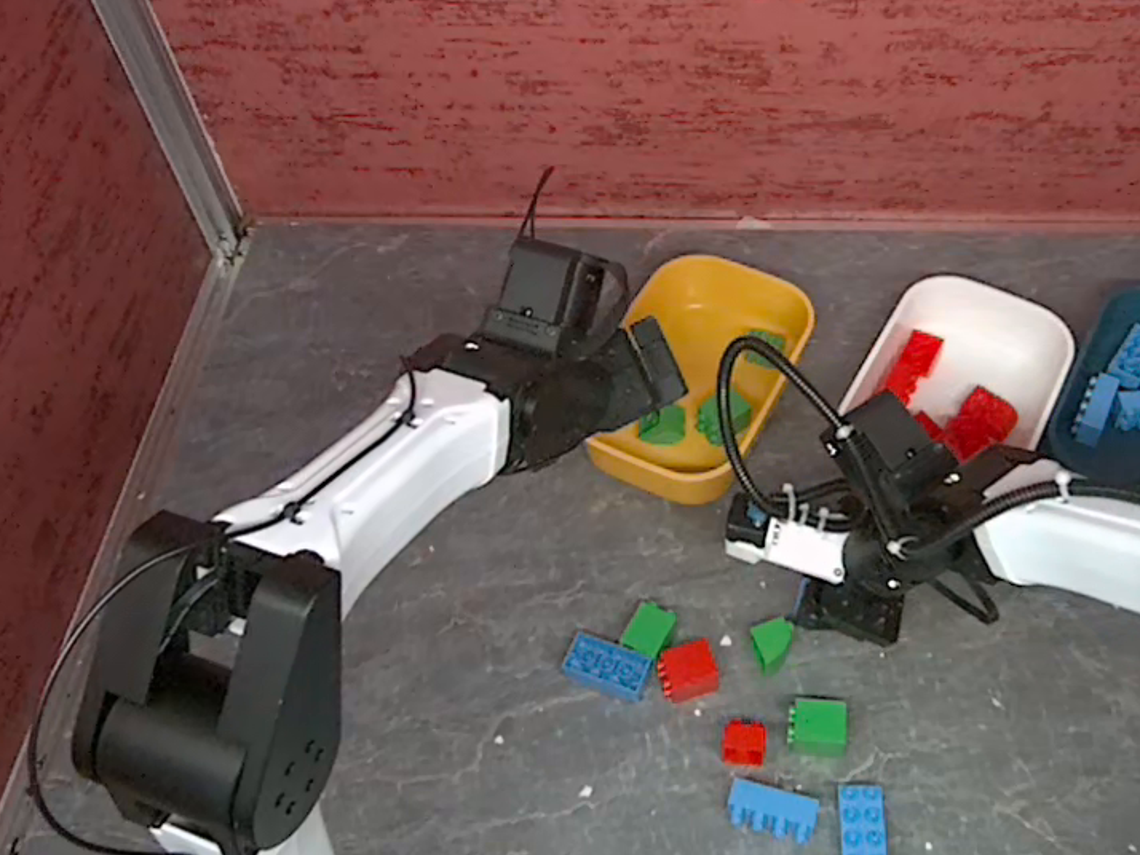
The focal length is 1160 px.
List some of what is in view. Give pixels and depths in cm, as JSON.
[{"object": "green lego near white bin", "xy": [714, 413], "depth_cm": 82.6}, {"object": "green lego pile", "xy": [647, 626], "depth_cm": 92.2}, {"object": "green lego small", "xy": [771, 643], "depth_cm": 91.6}, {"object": "red lego upright top", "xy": [981, 421], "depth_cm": 105.0}, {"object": "blue lego under pile", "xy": [618, 673], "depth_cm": 91.0}, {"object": "red lego pile bottom", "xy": [690, 672], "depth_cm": 91.8}]
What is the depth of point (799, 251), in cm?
122.4
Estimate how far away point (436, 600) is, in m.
0.97
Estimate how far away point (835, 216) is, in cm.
126.8
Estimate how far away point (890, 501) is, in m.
0.76
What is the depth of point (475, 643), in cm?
94.5
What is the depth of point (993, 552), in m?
0.68
